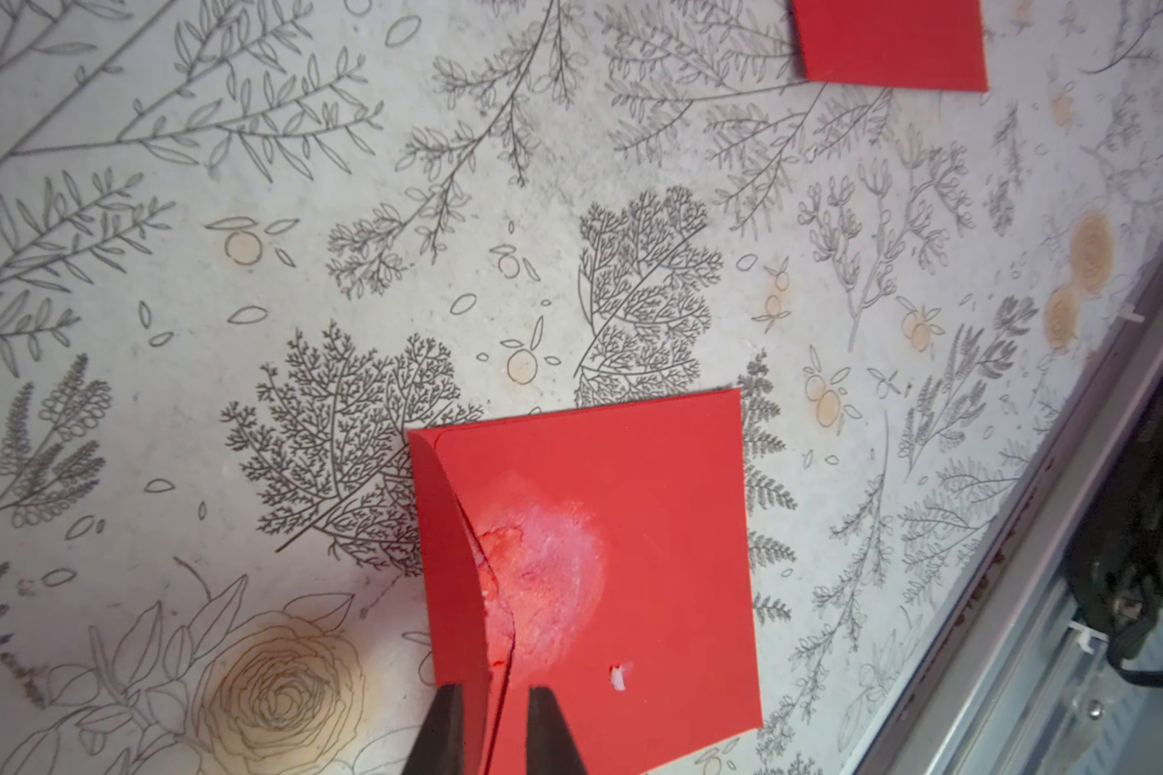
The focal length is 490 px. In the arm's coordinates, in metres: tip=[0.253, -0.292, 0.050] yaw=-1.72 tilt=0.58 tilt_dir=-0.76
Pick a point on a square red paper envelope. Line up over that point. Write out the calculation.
Square red paper envelope: at (582, 513)
Going straight down, the gripper lands at: (468, 640)
Offset right in the image ≈ 0.035 m
Offset up in the image ≈ 0.027 m
Image right, in the arm's axes = (cos(yaw), sin(yaw)) = (cos(-1.72), sin(-1.72)) = (-0.149, -0.989)
Image up, in the arm's axes = (-sin(yaw), cos(yaw)) = (0.989, -0.149)
Move = offset right * image right + offset up * image up = 0.035 * (-0.149, -0.989) + 0.027 * (0.989, -0.149) = (0.021, -0.039) m
Target = tip + move = (0.253, -0.292) + (0.021, -0.039) = (0.274, -0.331) m
Distance to move = sqrt(0.021^2 + (-0.039)^2) = 0.044 m
Lined up before the move (within 0.02 m)? 0.044 >= 0.02, so no
